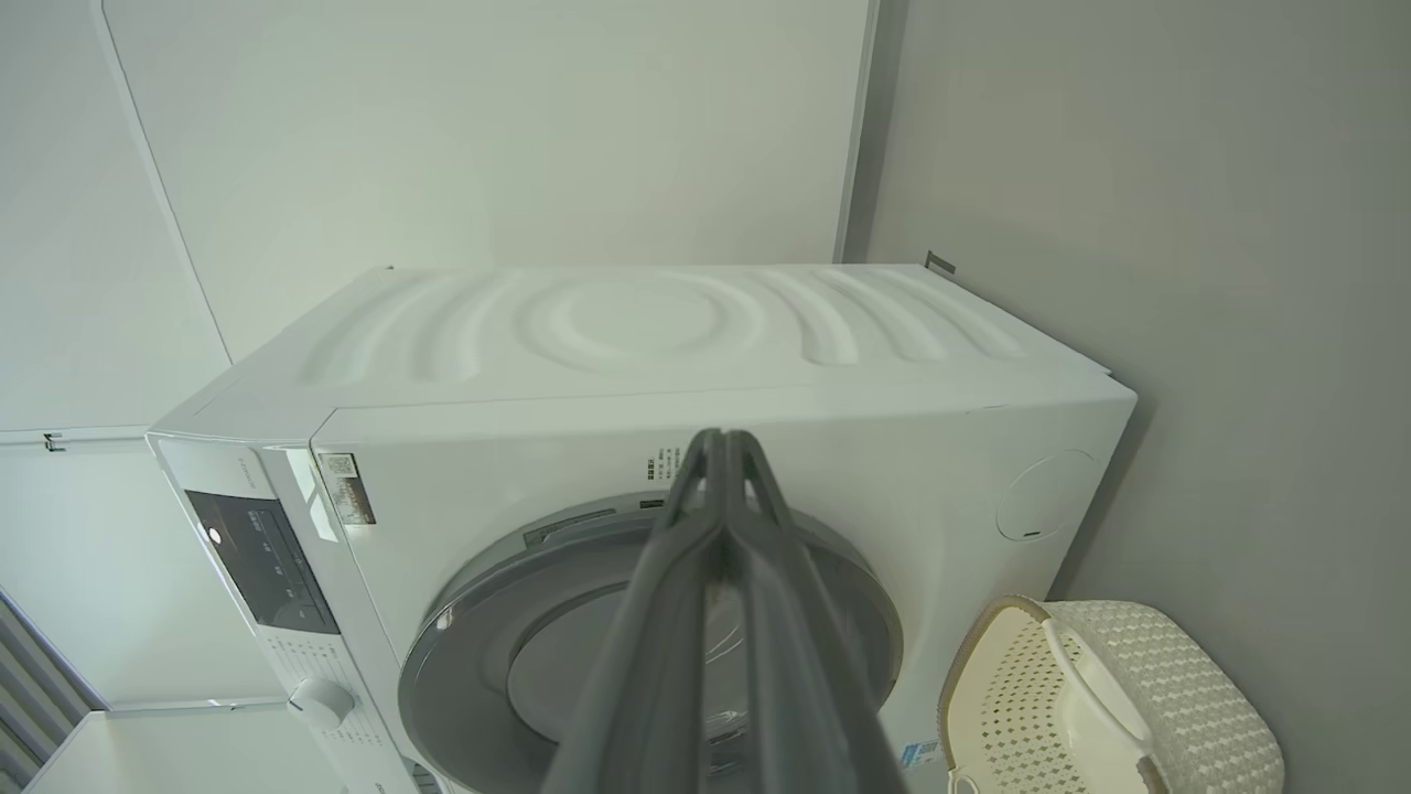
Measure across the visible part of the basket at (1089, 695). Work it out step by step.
Actual span ~ 25.9 cm
Edge pixels: (940, 695), (1243, 695)
Apparent span = 1243 - 940 = 303 px
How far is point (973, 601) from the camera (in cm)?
55.9
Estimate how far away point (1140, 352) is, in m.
0.505
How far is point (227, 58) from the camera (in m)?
0.760
